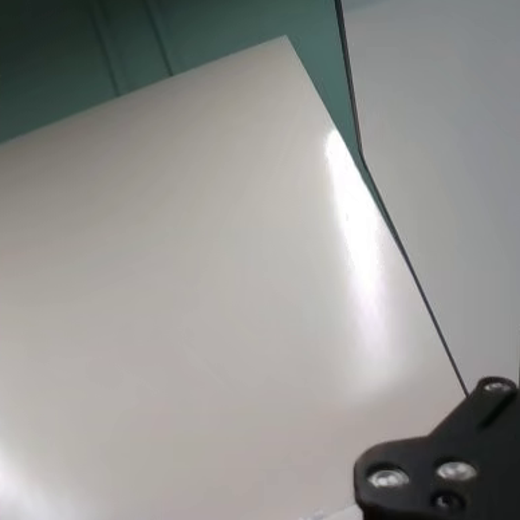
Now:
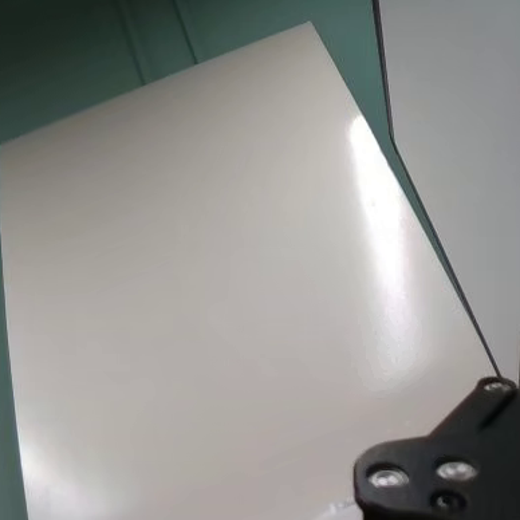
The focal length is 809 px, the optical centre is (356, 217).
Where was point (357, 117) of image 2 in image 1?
[331, 131]
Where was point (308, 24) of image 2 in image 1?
[283, 38]
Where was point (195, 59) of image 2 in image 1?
[170, 71]
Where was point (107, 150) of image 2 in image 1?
[81, 161]
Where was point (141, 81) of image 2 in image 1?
[116, 92]
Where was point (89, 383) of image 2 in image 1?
[58, 396]
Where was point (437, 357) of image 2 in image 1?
[408, 369]
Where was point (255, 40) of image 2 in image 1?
[231, 53]
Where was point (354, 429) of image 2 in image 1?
[325, 442]
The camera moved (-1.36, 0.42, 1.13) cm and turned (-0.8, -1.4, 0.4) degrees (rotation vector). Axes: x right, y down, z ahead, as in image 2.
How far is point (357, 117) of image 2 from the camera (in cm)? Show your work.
Match in image 1: (331, 131)
Lens distortion: small
Corrected for the turn = (331, 131) rotated by (0.8, 1.4, -0.4) degrees = (350, 120)
Shift in x = 350 − 357 = -7 px, too small to triangulate
Estimated depth ≈ 188.0 cm
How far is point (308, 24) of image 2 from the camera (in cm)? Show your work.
Match in image 1: (283, 38)
Lens distortion: small
Corrected for the turn = (283, 38) rotated by (0.8, 1.4, -0.4) degrees = (301, 27)
Shift in x = 301 − 308 = -7 px, too small to triangulate
Estimated depth ≈ 207.5 cm
